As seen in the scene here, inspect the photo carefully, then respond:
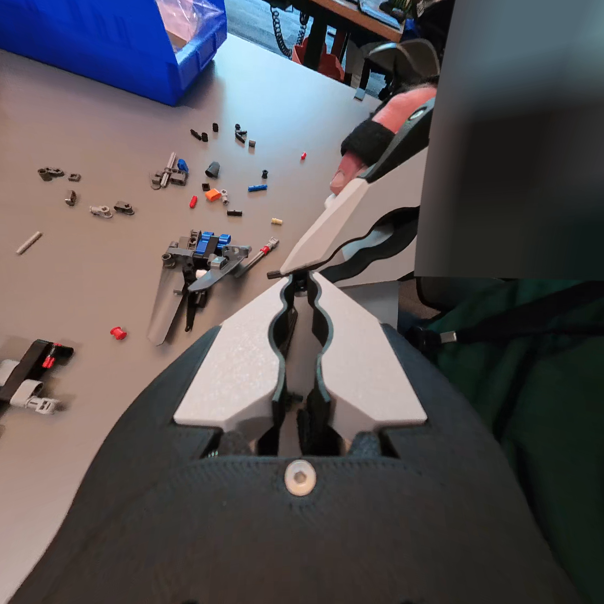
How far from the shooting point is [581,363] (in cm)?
15.7

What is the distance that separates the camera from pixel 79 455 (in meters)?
0.15

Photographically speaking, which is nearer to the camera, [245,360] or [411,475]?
[411,475]

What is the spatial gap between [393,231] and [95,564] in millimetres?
172

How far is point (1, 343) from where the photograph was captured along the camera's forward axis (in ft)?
0.56

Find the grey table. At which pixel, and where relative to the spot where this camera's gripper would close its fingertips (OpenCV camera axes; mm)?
[277,98], offset (-40, -325, 272)

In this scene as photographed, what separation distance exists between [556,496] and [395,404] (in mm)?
156

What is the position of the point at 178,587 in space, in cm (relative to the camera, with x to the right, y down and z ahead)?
(-1.8, 4.2, 3.7)

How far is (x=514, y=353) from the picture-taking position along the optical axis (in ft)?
0.61

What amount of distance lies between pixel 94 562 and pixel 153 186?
1.009 ft

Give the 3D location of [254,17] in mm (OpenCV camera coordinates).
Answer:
(-472, -2801, 2495)

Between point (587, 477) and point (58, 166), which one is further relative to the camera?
point (58, 166)

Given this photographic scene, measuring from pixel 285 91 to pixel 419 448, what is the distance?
1.822 feet

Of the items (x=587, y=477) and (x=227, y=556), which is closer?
(x=227, y=556)

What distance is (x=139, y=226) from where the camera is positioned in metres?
0.24

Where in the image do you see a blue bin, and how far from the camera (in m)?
(114, 49), 0.291 m

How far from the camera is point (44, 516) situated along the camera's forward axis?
0.14m

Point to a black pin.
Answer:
[273, 274]

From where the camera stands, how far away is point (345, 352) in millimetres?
83

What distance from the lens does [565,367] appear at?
0.16 m
